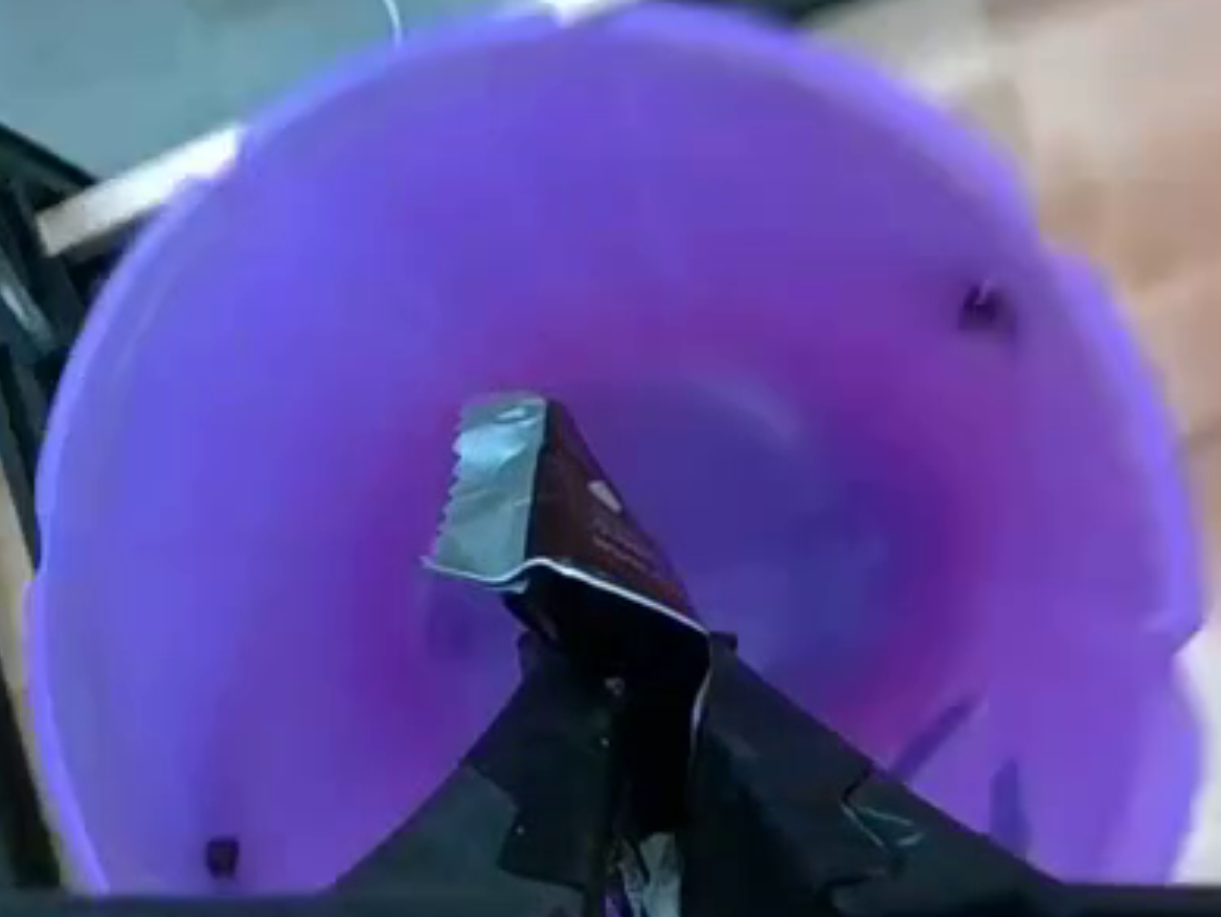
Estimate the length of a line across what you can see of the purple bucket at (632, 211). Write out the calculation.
True size ≈ 16.5 cm
Opposite edges: (45, 456), (1175, 438)
Apparent size = √((1175 - 45)² + (456 - 438)²) = 1130 px
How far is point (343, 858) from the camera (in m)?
0.207
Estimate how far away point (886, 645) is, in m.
0.245
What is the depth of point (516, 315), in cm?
23.5
